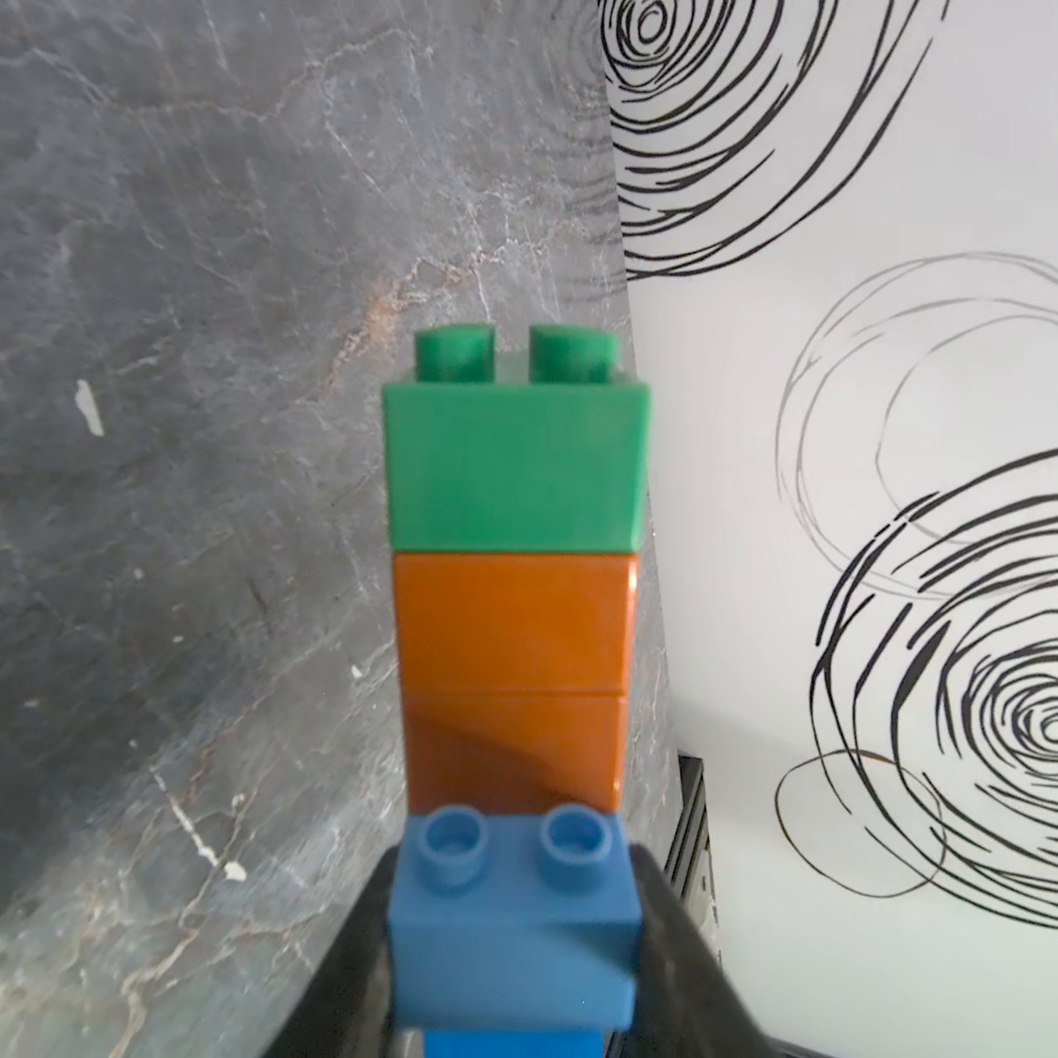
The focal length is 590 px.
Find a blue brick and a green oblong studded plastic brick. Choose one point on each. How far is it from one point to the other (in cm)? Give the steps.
Blue brick: at (514, 909), depth ~ 7.4 cm
Green oblong studded plastic brick: at (456, 350), depth ~ 7.1 cm
Offset across the image ~ 6.5 cm
Depth offset = 7.4 - 7.1 = 0.3 cm
Straight-line distance = sqrt(offset across the image**2 + depth offset**2) = sqrt(6.5**2 + 0.3**2) = 6.5 cm
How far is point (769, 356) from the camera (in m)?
0.406
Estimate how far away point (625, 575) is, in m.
0.075
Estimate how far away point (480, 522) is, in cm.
7.3
